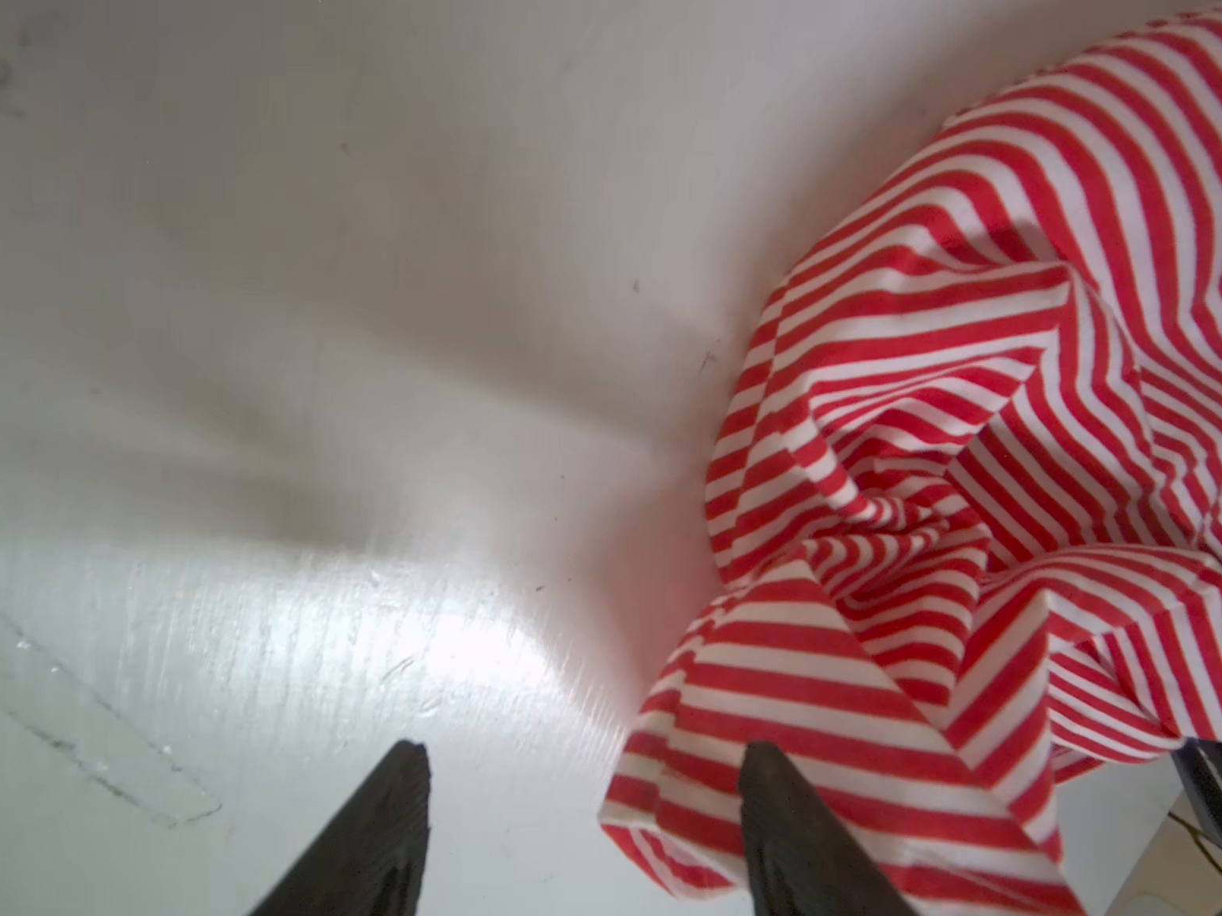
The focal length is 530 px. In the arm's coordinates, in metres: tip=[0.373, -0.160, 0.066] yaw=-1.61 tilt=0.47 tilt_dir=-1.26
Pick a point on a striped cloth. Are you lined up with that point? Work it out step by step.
Striped cloth: pixel (1159, 277)
Going straight down, the gripper lands at: (494, 615)
Error right in the image ≈ 0.172 m
Error up in the image ≈ 0.080 m
Image right, in the arm's axes = (cos(yaw), sin(yaw)) = (cos(-1.61), sin(-1.61)) = (-0.039, -0.999)
Image up, in the arm's axes = (-sin(yaw), cos(yaw)) = (0.999, -0.039)
Move = error right · image right + error up · image up = 0.172 · (-0.039, -0.999) + 0.080 · (0.999, -0.039) = (0.073, -0.175) m
New position = tip + move = (0.373, -0.160) + (0.073, -0.175) = (0.446, -0.335) m
Length of the move = √(0.073² + (-0.175)²) = 0.190 m
Lined up (within 0.02 m)? 0.190 ≥ 0.02, so no
